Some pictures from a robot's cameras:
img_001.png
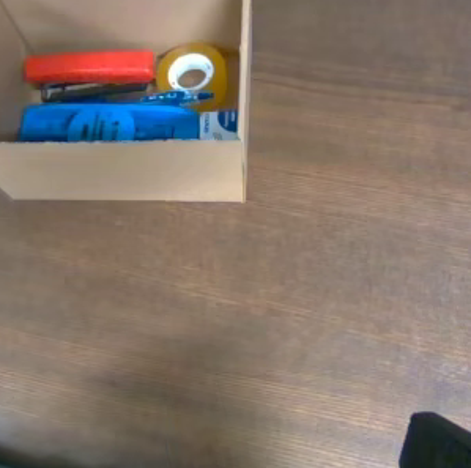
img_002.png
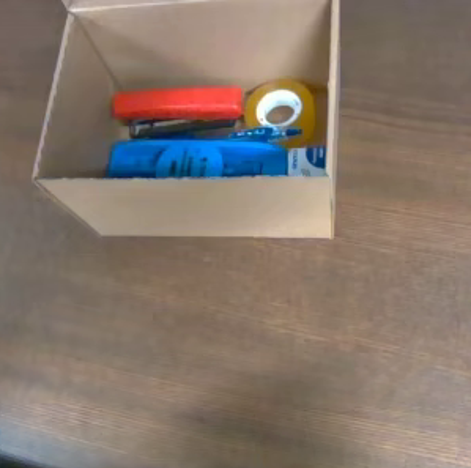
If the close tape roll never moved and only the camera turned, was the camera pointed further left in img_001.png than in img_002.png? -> no
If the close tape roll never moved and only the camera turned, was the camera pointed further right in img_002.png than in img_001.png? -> no
